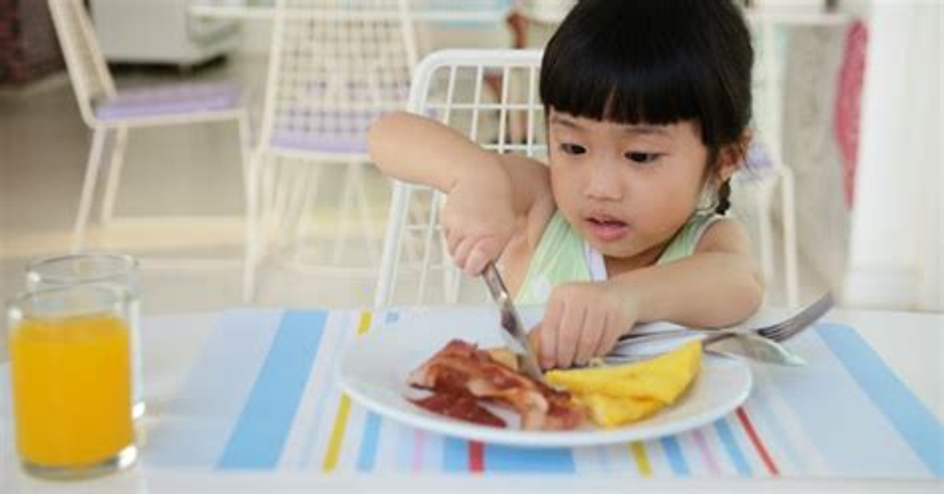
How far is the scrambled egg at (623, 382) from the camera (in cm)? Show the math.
Edges: (546, 381), (702, 349)
Physical size ≈ 10.1 cm
Size in pixels = sqrt((702 - 546)^2 + (381 - 349)^2) = 159 px
Focal length ≈ 1300 px
Distance = focal length * physical size / size in pixels = 1300 * 10.1 / 159 = 82.6 cm
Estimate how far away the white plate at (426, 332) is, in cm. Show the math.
Edges: (350, 342), (721, 417)
Physical size ≈ 24.6 cm
Size in pixels = sqrt((721 - 350)^2 + (417 - 342)^2) = 379 px
Distance = focal length * physical size / size in pixels = 1300 * 24.6 / 379 = 84.4 cm
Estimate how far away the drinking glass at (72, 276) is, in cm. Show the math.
Edges: (134, 257), (134, 418)
Physical size ≈ 10.5 cm
Size in pixels = 418 - 257 = 161 px
Distance = focal length * physical size / size in pixels = 1300 * 10.5 / 161 = 84.8 cm
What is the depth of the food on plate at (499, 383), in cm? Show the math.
Edges: (419, 367), (584, 422)
Physical size ≈ 10.9 cm
Size in pixels = sqrt((584 - 419)^2 + (422 - 367)^2) = 174 px
Distance = focal length * physical size / size in pixels = 1300 * 10.9 / 174 = 81.4 cm
